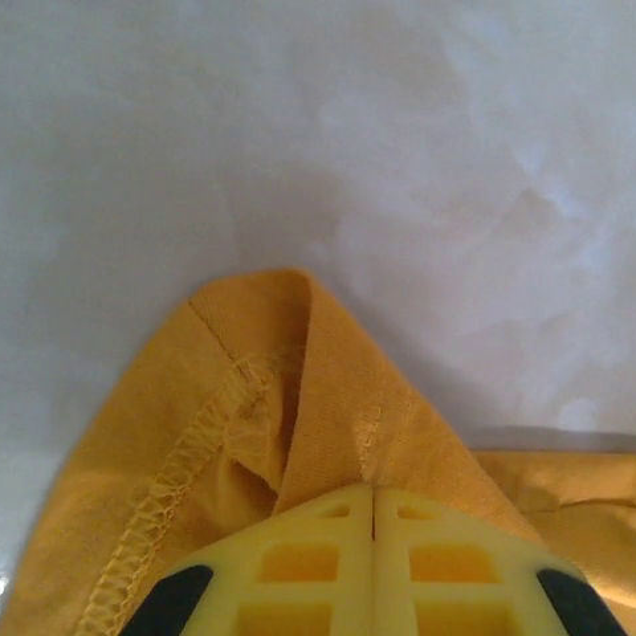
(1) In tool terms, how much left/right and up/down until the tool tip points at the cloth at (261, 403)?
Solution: 0.018 m left / 0.022 m up
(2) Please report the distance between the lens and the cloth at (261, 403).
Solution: 0.086 m
